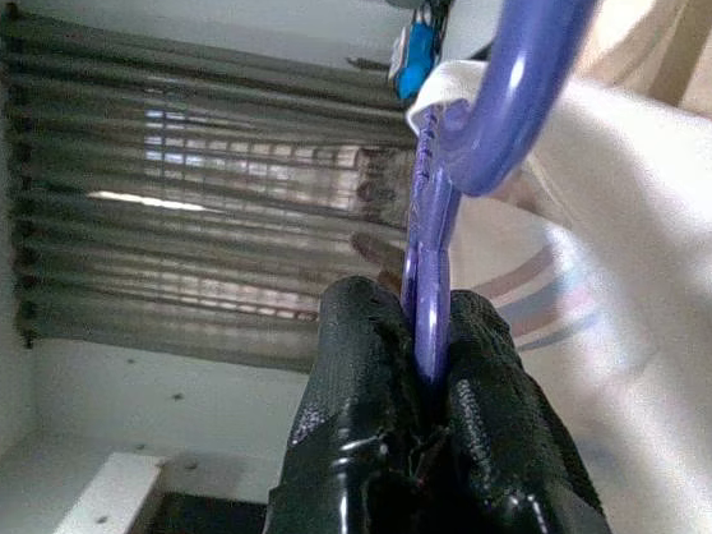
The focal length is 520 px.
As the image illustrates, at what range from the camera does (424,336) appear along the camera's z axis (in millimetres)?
71

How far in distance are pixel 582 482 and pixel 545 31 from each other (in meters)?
0.049

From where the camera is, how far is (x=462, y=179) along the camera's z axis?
6.0 cm

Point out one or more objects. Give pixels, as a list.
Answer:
- purple plastic hanger (496, 122)

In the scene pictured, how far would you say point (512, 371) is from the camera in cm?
6.7

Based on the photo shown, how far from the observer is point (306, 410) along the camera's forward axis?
6.4 centimetres

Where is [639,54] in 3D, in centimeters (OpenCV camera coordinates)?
(12.4, -9.3, 21.9)

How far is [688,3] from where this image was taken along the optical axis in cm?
19.4

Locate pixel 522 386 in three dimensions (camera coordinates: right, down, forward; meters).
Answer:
(0.021, 0.015, 0.065)

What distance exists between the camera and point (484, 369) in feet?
0.218

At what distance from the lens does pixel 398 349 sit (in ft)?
0.223

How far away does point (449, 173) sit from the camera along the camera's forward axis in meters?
0.061
